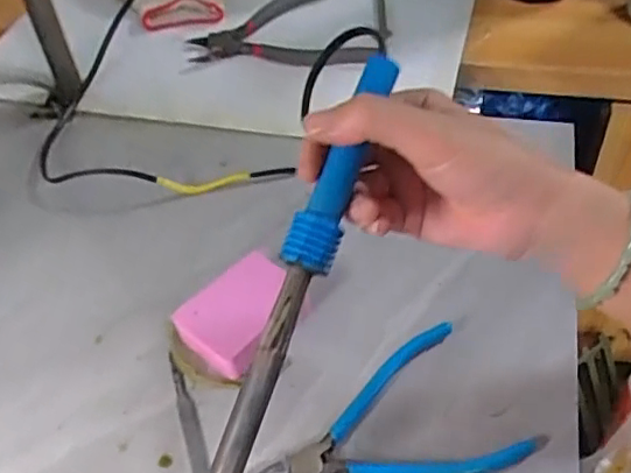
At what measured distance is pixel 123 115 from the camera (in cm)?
62.7

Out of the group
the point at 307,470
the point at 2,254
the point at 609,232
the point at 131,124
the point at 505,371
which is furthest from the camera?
the point at 131,124

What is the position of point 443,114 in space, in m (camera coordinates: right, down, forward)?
(0.062, -0.058, 0.321)

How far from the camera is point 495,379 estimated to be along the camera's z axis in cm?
40.1

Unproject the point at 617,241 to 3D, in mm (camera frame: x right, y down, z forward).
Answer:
(159, 3, 335)

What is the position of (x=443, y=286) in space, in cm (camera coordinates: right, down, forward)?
(8.7, 3.4, 44.1)

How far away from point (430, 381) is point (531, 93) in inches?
13.47

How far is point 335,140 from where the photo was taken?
0.315 metres

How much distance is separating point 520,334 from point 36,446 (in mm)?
309

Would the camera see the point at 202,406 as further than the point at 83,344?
No

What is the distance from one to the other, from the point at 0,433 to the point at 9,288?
0.121m

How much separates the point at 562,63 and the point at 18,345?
19.71 inches

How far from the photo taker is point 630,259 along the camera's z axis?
1.047ft

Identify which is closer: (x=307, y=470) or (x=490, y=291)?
(x=307, y=470)

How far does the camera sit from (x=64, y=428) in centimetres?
41.6

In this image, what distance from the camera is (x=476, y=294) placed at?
1.431 ft

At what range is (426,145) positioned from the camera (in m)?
0.309

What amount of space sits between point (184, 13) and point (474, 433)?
20.17 inches

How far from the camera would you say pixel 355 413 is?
386mm

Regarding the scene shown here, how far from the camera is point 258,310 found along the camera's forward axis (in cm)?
42.3

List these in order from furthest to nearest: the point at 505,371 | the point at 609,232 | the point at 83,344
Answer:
the point at 83,344 > the point at 505,371 > the point at 609,232

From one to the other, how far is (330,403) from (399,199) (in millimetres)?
135

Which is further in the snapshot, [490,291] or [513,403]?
[490,291]
